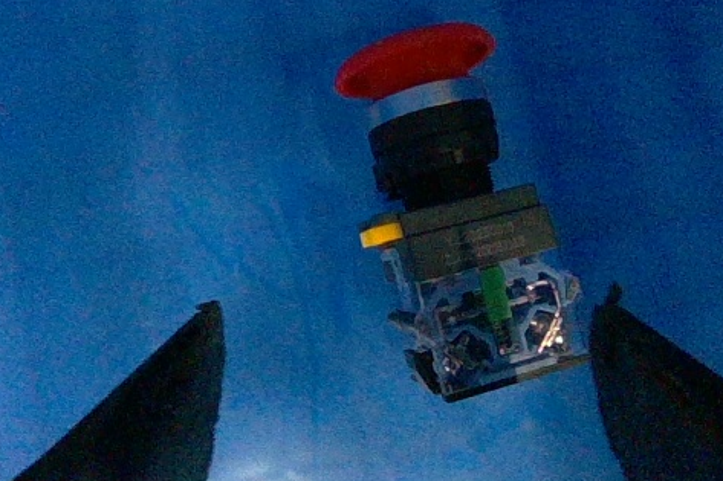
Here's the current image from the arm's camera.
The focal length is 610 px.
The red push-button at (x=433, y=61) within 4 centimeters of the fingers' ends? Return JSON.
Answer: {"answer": false}
